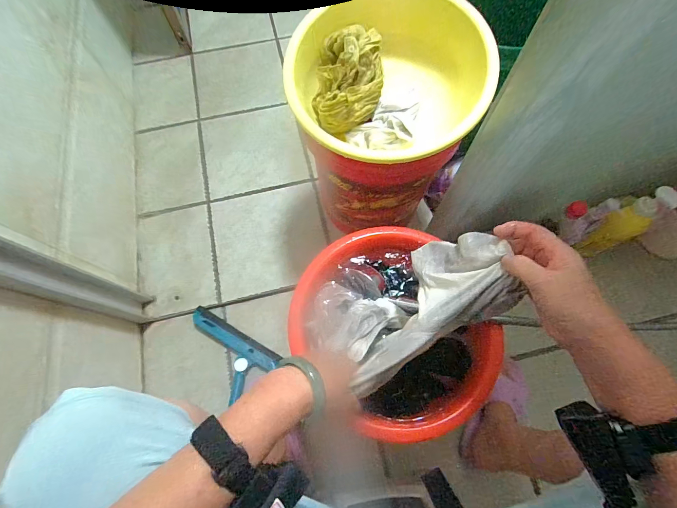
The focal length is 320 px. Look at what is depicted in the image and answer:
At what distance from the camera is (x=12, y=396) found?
42.9 centimetres

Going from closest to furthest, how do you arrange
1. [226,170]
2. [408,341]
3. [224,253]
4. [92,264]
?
[408,341] → [92,264] → [224,253] → [226,170]

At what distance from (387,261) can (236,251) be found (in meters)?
0.431

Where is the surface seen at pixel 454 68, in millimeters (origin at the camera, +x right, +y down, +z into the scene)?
(202, -323, 552)

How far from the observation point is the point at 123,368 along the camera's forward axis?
65.0cm

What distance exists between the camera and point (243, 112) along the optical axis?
0.994 m

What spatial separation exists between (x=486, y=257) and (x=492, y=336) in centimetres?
17.8

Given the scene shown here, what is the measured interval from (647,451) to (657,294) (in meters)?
0.841

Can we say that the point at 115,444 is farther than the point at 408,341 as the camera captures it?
No

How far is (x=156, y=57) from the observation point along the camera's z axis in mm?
1106

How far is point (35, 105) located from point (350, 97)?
59.9 cm

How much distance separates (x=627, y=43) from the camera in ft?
1.128

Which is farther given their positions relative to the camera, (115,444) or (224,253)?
(224,253)

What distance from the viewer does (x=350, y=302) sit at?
0.524m

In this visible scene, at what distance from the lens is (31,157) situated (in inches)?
21.93

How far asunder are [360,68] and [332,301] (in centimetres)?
40.3

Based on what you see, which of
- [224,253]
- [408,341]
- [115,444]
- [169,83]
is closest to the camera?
[115,444]

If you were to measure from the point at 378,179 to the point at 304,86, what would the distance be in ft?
0.676

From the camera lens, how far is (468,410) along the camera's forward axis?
17.50 inches

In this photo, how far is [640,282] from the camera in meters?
0.853

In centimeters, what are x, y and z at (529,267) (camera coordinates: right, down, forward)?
(18.6, 1.3, 30.6)

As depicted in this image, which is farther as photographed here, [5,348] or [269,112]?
[269,112]

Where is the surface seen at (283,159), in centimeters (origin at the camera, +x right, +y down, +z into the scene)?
(-15.9, -27.5, 91.7)
